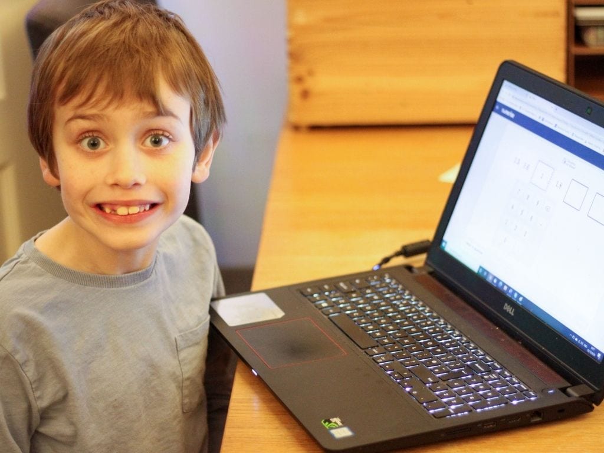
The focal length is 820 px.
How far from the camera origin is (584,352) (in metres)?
0.78

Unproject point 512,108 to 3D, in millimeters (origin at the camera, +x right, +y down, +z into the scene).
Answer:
(240, -135, 940)

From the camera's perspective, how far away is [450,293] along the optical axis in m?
0.96

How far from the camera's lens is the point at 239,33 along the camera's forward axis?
1.79 metres

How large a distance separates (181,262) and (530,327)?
1.33ft

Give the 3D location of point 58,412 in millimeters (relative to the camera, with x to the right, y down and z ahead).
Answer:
(-242, 185, 818)

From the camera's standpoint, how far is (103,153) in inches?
30.7

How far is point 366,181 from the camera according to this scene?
1335mm

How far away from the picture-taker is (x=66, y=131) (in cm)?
78

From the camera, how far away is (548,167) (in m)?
0.87

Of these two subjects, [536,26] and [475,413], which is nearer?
[475,413]

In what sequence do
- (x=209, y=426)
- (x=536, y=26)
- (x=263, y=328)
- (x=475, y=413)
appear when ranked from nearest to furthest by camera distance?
(x=475, y=413), (x=263, y=328), (x=209, y=426), (x=536, y=26)

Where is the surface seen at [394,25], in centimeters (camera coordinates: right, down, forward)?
(17, -36, 149)

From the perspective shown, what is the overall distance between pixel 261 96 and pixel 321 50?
0.37 metres

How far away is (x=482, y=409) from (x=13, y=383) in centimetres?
44

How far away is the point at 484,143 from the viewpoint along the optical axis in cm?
98

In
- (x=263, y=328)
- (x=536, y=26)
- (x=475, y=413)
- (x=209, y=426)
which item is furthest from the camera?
(x=536, y=26)

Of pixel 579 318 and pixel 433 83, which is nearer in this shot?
pixel 579 318

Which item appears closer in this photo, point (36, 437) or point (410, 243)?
point (36, 437)

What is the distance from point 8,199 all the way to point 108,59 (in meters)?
0.62

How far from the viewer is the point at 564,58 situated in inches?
58.9

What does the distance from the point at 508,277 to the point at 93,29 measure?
19.9 inches

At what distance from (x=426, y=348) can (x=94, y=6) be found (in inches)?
19.3
